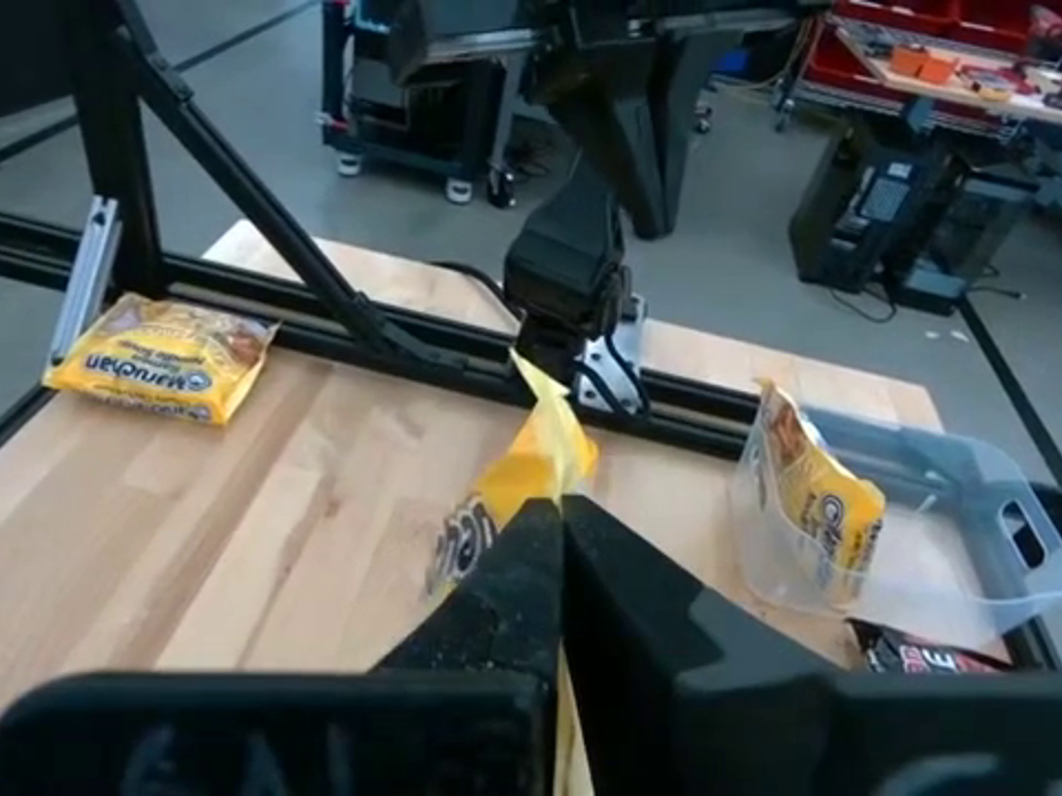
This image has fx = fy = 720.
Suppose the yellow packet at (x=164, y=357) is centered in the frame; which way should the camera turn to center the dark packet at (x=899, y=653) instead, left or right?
right
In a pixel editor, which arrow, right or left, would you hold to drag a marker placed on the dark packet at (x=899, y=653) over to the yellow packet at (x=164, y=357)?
left
